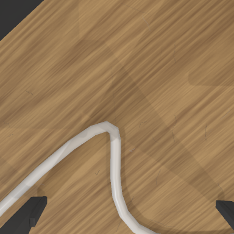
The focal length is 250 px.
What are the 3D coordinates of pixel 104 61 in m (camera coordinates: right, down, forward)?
(-0.006, -0.027, 0.121)

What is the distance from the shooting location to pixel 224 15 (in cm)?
12.0

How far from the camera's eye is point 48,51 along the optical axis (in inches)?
4.72

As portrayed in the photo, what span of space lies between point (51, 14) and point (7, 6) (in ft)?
0.07

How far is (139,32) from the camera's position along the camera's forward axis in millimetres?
120

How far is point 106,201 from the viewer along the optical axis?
128 mm

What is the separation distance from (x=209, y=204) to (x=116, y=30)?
9.9 cm

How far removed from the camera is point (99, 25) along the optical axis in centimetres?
11.9

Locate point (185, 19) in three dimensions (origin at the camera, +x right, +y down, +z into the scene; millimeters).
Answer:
(32, -46, 119)

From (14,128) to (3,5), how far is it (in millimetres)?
59

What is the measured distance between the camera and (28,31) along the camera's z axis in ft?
0.39

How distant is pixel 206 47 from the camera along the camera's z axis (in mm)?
121

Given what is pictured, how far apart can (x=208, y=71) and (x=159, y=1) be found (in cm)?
4.1

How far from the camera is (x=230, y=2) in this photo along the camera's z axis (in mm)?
119

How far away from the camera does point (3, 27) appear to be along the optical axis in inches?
4.68

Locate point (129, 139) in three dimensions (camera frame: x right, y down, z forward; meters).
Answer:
(0.006, 0.011, 0.125)
